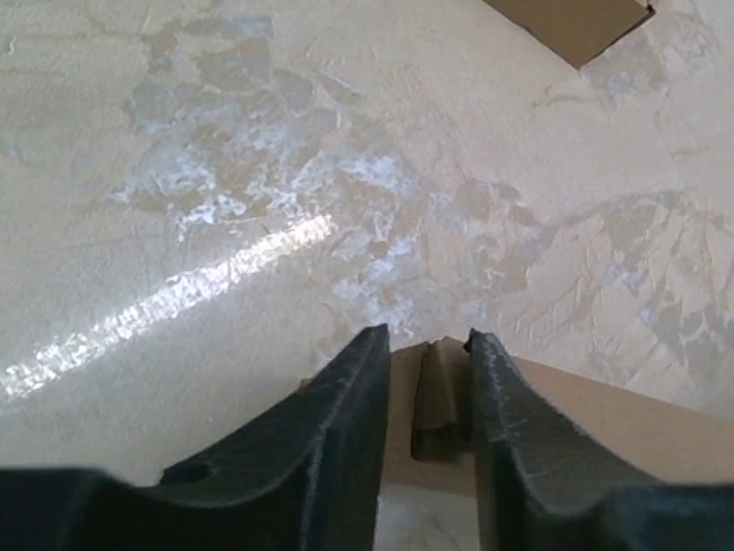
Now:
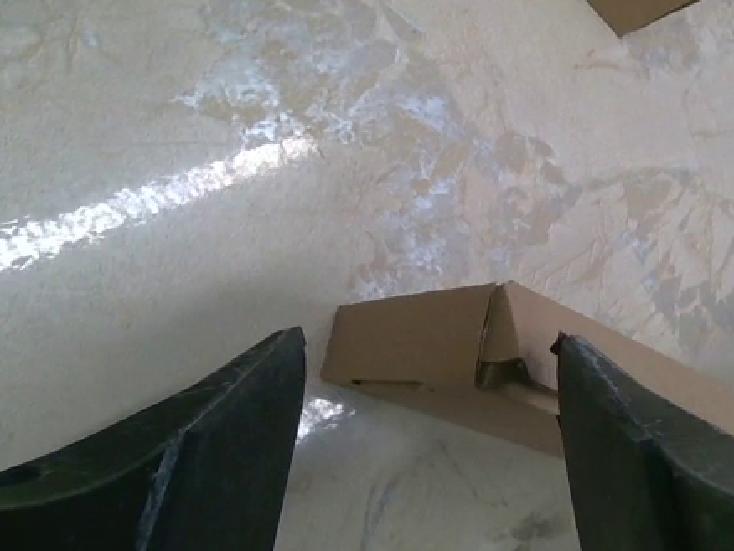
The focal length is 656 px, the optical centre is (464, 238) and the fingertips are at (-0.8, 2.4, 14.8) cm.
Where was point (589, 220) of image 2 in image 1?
[569, 258]
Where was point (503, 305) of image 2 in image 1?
[435, 364]
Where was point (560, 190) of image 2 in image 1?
[533, 231]
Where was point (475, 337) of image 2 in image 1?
[411, 403]
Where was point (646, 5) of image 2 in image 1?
[596, 33]
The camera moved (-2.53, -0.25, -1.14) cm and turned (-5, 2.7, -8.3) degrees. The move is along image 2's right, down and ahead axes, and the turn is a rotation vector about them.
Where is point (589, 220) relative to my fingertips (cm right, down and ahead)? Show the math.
In image 1: (569, 258)
Lens distortion: small
With the camera's turn undone = (569, 258) rotated by (5, -2.7, 8.3) degrees = (538, 214)
Shift in x = 538 - 589 = -51 px
Pixels from centre = 538 - 464 = 74 px
Depth = (focal length * move right - pixels from centre * move ahead) / shift = (656 * (-2.53) - 74 * (-1.14)) / (-51) = (-1659.68 - (-84.36)) / (-51) = -1575.32 / (-51) = 30.9 cm
Right of the camera = (x - centre x) * depth / focal length = (589 - 464) * 30.9 / 656 = 5.9 cm
Down from the camera = (y - centre y) * depth / focal length = (220 - 238) * 30.9 / 656 = -0.8 cm
Offset = (right, down, depth) - fingertips = (5.9, -0.8, 30.9) - (-0.8, 2.4, 14.8) = (6.7, -3.2, 16.1) cm
Would closing now pinch that exact spot? no
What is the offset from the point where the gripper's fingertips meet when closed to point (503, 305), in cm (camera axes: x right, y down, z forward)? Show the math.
In image 1: (435, 364)
Lens distortion: small
With the camera's turn undone = (435, 364) rotated by (5, -2.7, 8.3) degrees = (391, 298)
Shift in x = 391 - 503 = -112 px
Pixels from centre = 391 - 464 = -73 px
Depth = (focal length * move right - pixels from centre * move ahead) / shift = (656 * (-2.53) - (-73) * (-1.14)) / (-112) = (-1659.68 - 83.22) / (-112) = -1742.9 / (-112) = 15.6 cm
Right of the camera = (x - centre x) * depth / focal length = (503 - 464) * 15.6 / 656 = 0.9 cm
Down from the camera = (y - centre y) * depth / focal length = (305 - 238) * 15.6 / 656 = 1.6 cm
Offset = (right, down, depth) - fingertips = (0.9, 1.6, 15.6) - (-0.8, 2.4, 14.8) = (1.7, -0.8, 0.8) cm
Would closing now pinch that exact spot? maybe
